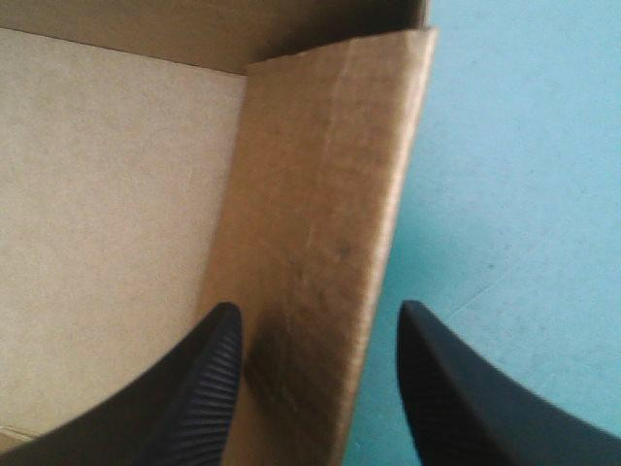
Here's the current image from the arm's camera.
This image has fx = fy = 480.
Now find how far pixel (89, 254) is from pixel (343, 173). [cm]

14.1 cm

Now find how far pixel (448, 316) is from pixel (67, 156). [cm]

16.6 cm

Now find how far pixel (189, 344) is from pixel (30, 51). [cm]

15.8 cm

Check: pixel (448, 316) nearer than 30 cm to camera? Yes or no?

yes

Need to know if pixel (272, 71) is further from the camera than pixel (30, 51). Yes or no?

no

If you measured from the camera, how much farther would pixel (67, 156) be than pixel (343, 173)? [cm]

9.5 cm

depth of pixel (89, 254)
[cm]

19.9 cm

